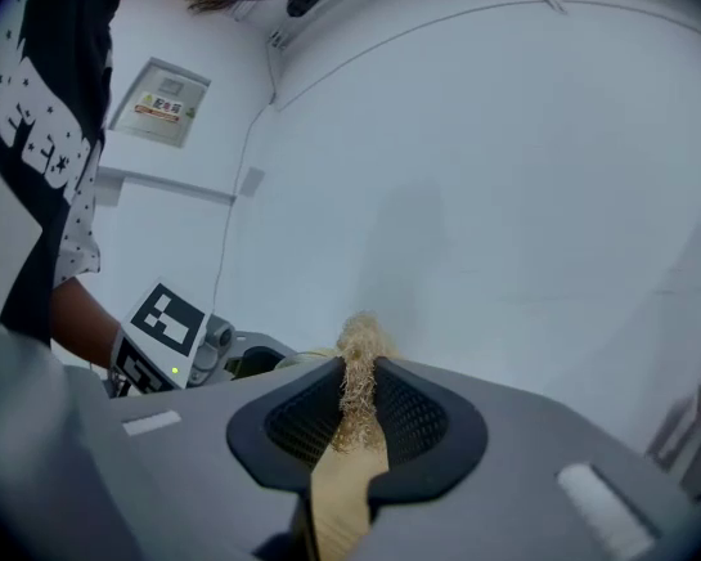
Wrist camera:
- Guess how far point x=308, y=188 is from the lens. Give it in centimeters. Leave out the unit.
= 80.0
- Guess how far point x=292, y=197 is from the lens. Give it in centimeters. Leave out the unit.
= 86.6
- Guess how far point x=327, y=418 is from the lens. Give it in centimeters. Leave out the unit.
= 9.2
